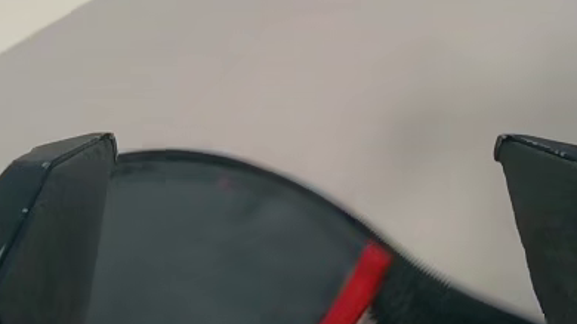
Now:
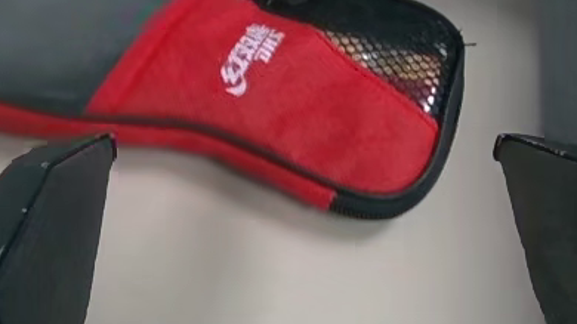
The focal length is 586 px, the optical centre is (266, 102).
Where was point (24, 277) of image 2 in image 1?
on the gripper
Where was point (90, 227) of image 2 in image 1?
on the gripper
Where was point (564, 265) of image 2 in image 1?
on the gripper
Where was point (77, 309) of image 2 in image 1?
on the gripper
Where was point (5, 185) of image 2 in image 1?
on the gripper
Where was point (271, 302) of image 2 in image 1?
out of view
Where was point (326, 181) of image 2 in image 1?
out of view
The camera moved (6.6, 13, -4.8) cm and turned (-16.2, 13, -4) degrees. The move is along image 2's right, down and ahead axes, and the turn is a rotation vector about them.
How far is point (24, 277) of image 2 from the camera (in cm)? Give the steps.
In image 1: it moves with the camera, so can't triangulate
Depth ≈ 6.5 cm
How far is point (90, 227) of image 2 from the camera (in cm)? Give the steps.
In image 1: it moves with the camera, so can't triangulate
Depth ≈ 9.1 cm
